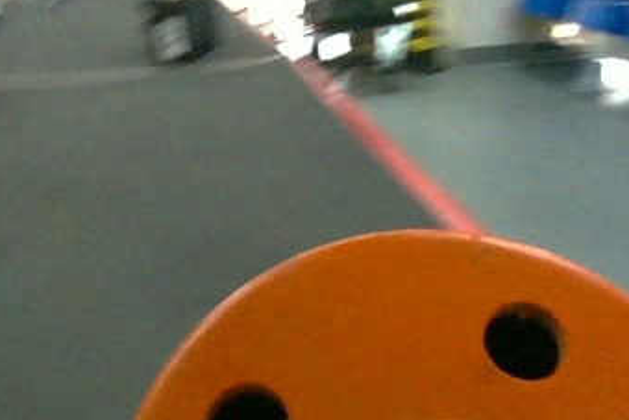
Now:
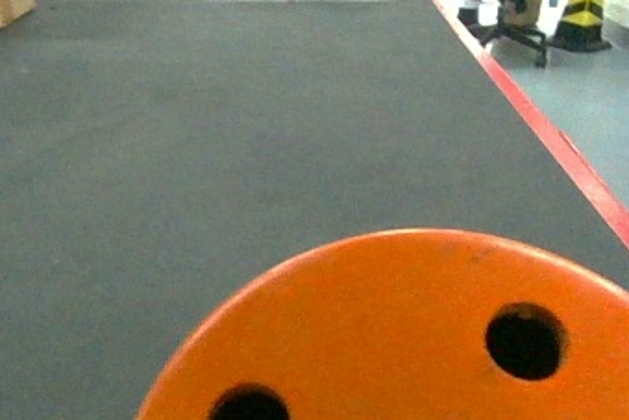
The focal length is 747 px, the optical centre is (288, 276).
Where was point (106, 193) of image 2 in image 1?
[17, 319]
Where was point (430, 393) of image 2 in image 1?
moved
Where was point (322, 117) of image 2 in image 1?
[214, 202]
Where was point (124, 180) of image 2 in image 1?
[32, 301]
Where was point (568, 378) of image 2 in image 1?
on the gripper
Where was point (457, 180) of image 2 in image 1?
hidden
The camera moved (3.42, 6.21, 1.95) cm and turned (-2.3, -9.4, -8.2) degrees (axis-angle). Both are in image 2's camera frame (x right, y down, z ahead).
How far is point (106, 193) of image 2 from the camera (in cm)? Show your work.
Match in image 1: (17, 319)
Lens distortion: small
With the camera's turn undone = (17, 319) rotated by (2.3, 9.4, 8.2) degrees = (148, 259)
Disparity in y = 259 - 193 = 66 px
Pixels from centre = 259 - 276 = -17 px
Depth = (focal length * move down - pixels from centre * move ahead) / disparity = (747 * 6.21 - (-17) * 1.95) / 66 = (4638.87 - (-33.15)) / 66 = 4672.02 / 66 = 70.8 cm
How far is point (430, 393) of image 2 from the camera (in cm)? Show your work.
Match in image 1: it moved, so can't triangulate
Depth: about 7.5 cm
